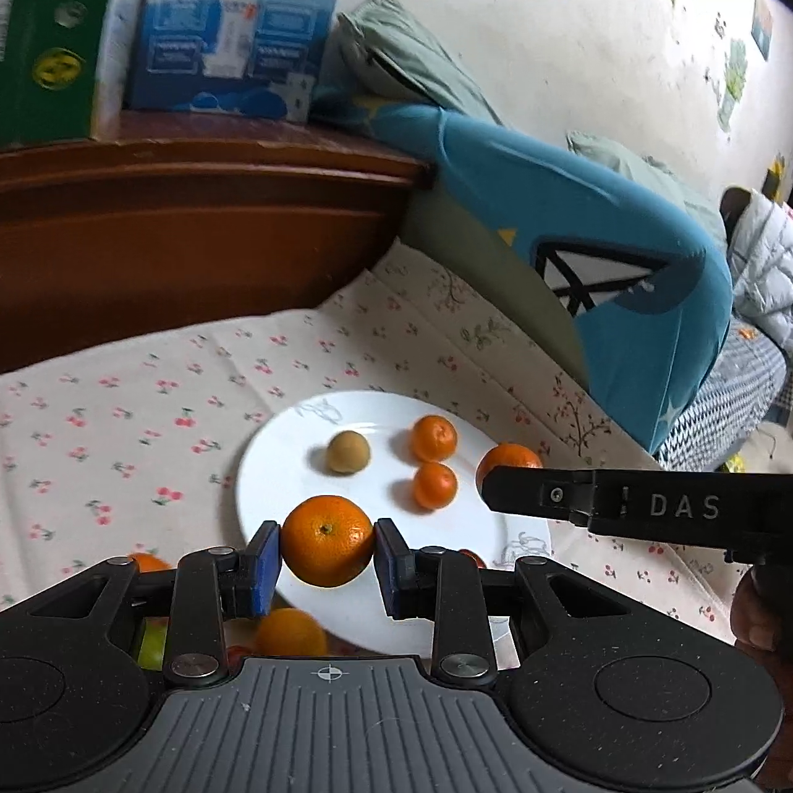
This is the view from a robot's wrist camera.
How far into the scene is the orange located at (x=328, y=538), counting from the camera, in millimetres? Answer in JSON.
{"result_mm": 140}
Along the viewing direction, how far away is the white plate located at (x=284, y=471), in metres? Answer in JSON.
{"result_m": 0.287}
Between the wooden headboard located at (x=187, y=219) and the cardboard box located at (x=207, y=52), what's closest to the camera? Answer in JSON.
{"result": "wooden headboard"}
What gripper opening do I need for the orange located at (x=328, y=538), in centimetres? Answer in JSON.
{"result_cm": 3.0}
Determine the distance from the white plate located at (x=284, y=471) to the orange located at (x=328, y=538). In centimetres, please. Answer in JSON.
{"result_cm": 14.9}
